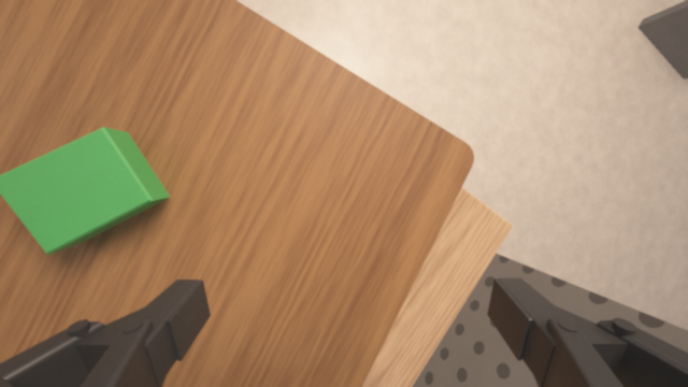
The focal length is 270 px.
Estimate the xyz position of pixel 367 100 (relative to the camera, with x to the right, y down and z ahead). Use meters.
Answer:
(0.019, -0.077, 0.222)

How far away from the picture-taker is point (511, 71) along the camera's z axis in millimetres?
1127

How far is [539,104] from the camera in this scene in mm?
1165

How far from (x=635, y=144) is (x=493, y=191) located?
2.607 ft

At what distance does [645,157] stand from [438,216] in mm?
1751

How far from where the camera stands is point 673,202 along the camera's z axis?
4.457 ft

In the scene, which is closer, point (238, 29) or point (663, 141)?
point (238, 29)

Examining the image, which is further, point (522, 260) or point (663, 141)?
point (663, 141)

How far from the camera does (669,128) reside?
131.4 centimetres

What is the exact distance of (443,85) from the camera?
107.5 centimetres

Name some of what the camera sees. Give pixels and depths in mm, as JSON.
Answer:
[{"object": "block", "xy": [82, 188], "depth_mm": 165}]

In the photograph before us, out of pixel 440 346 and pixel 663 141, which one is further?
pixel 663 141

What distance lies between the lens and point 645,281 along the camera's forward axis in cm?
136.7

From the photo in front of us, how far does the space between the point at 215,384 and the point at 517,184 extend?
1.31 meters

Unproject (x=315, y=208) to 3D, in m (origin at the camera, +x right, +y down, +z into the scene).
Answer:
(-0.024, 0.012, 0.221)

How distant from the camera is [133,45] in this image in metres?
0.19

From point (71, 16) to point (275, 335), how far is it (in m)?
0.27

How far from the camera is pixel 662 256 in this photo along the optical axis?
4.511ft
